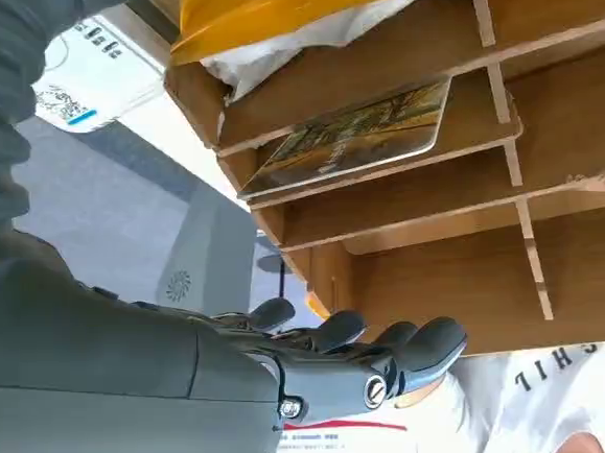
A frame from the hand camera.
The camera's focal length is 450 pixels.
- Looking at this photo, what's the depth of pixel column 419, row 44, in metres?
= 0.14
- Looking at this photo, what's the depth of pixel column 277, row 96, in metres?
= 0.16
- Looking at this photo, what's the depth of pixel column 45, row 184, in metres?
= 1.88
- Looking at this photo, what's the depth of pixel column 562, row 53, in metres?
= 0.16
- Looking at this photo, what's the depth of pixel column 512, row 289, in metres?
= 0.21
